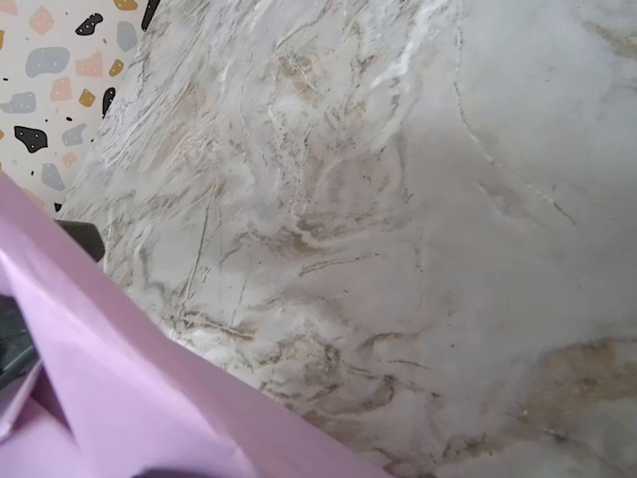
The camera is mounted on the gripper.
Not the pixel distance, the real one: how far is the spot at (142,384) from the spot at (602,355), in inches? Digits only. 6.3
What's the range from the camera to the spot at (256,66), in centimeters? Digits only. 39.4
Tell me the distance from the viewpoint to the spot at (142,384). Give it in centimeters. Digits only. 8.3
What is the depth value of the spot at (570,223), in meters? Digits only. 0.193
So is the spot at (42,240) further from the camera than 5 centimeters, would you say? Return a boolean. True
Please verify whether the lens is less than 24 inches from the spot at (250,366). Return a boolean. True
